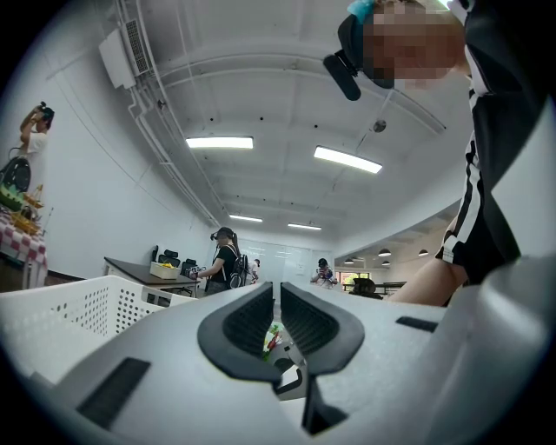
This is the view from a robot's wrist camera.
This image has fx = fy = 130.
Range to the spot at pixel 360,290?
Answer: 119.3 centimetres
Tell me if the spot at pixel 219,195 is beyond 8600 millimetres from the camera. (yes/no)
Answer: No
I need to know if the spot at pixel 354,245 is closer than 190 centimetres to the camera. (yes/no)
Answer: No
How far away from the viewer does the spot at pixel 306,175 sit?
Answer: 344.9 centimetres
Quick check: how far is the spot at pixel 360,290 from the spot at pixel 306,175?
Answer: 302.8 centimetres
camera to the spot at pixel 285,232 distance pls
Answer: 552.6 centimetres
